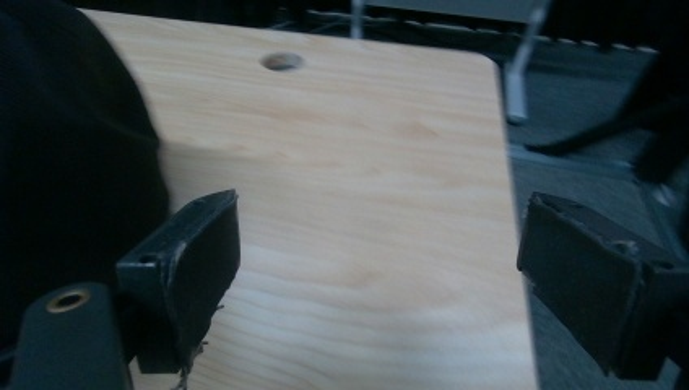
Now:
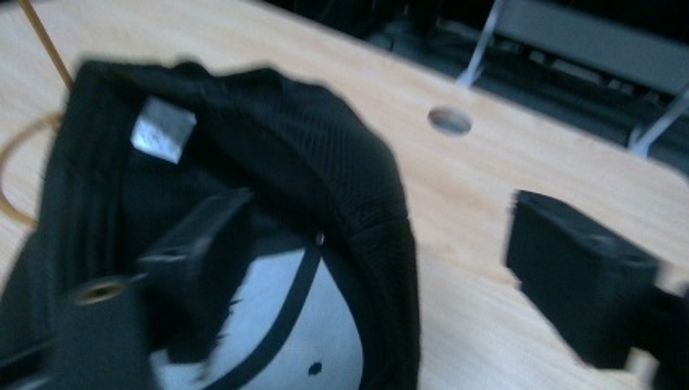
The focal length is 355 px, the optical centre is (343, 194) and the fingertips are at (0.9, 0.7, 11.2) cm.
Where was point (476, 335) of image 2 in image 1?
[307, 210]
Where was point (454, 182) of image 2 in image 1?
[285, 105]
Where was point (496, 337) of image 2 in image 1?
[326, 207]
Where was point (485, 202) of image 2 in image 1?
[316, 113]
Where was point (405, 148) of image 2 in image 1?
[238, 90]
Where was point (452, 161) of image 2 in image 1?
[284, 91]
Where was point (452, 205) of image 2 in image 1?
[284, 122]
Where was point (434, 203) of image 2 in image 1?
[266, 125]
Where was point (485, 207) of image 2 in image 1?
[317, 117]
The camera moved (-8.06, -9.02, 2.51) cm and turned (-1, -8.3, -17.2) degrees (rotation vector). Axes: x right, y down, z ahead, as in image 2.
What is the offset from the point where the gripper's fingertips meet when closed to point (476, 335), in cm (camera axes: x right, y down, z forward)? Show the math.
Same point in image 1: (307, 210)
Lens distortion: small
Corrected for the turn = (307, 210) rotated by (1, 8.3, 17.2) degrees = (356, 200)
Shift in y = 200 - 335 = -135 px
Pixels from centre = 200 - 194 = 6 px
Depth = (focal length * move down - pixels from centre * move ahead) / shift = (355 * (-9.02) - 6 * 2.51) / (-135) = (-3202.1 - 15.06) / (-135) = -3217.16 / (-135) = 23.8 cm
Right of the camera = (x - centre x) * depth / focal length = (476 - 343) * 23.8 / 355 = 8.9 cm
Down from the camera = (y - centre y) * depth / focal length = (335 - 194) * 23.8 / 355 = 9.5 cm
From the fingertips = (right, down, depth) - fingertips = (8.9, 9.5, 23.8) - (0.9, 0.7, 11.2) = (8.0, 8.8, 12.6) cm
If I closed now, would that point be between the fingertips? no
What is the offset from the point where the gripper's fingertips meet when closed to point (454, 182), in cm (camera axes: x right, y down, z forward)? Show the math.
Same point in image 1: (285, 105)
Lens distortion: small
Corrected for the turn = (285, 105) rotated by (1, 8.3, 17.2) degrees = (366, 94)
Shift in x = 366 - 454 = -88 px
Pixels from centre = 366 - 343 = 23 px
Depth = (focal length * move right - pixels from centre * move ahead) / shift = (355 * (-8.06) - 23 * 2.51) / (-88) = (-2861.3 - 57.73) / (-88) = -2919.03 / (-88) = 33.2 cm
Right of the camera = (x - centre x) * depth / focal length = (454 - 343) * 33.2 / 355 = 10.4 cm
Down from the camera = (y - centre y) * depth / focal length = (182 - 194) * 33.2 / 355 = -1.1 cm
From the fingertips = (right, down, depth) - fingertips = (10.4, -1.1, 33.2) - (0.9, 0.7, 11.2) = (9.5, -1.8, 22.0) cm
If I closed now, would that point be between the fingertips? no
